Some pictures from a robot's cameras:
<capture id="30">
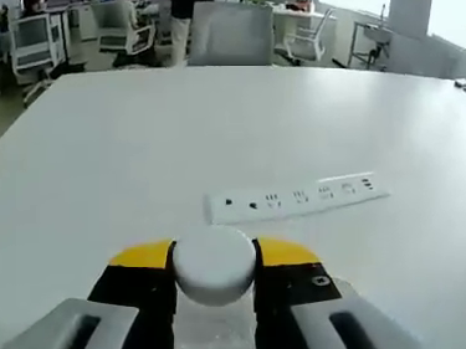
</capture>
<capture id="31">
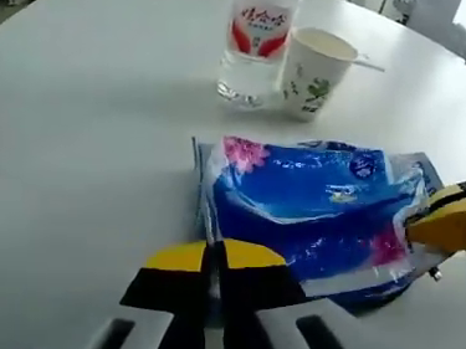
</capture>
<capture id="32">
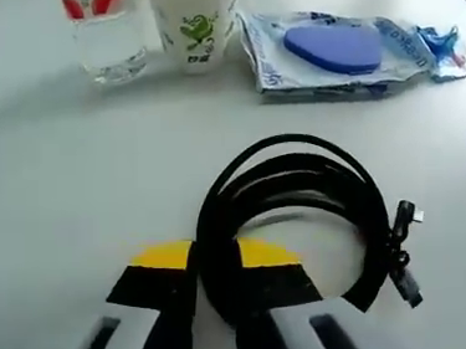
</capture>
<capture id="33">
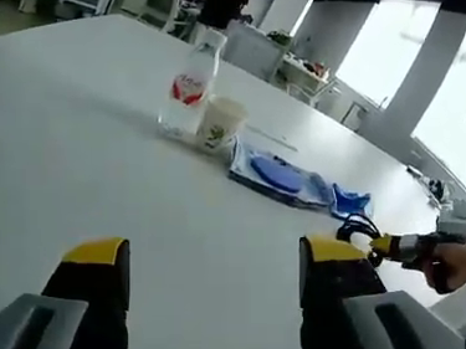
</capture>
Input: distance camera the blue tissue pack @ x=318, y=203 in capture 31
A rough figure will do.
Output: about 6 inches
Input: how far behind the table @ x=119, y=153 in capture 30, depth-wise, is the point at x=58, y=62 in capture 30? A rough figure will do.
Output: about 78 inches
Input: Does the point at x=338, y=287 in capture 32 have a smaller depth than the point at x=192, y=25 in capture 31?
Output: yes
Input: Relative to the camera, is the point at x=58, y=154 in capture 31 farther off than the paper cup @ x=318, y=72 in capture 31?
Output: no
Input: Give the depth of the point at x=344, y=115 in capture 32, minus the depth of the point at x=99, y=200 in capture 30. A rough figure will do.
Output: -6 inches
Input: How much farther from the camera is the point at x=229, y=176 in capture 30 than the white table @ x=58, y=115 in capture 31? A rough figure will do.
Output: 8 inches
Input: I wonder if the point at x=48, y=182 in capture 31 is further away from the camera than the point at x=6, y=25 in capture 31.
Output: no
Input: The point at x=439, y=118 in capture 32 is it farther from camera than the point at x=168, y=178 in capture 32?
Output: yes
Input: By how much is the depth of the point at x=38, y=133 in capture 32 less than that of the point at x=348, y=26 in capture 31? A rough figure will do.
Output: 15 inches
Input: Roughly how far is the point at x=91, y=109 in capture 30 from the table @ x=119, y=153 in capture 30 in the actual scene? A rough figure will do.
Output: about 8 inches
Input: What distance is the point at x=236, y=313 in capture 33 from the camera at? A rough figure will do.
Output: about 9 inches
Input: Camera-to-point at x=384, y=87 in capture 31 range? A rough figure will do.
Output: about 15 inches
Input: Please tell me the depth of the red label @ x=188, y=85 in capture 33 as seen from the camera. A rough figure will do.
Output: about 14 inches
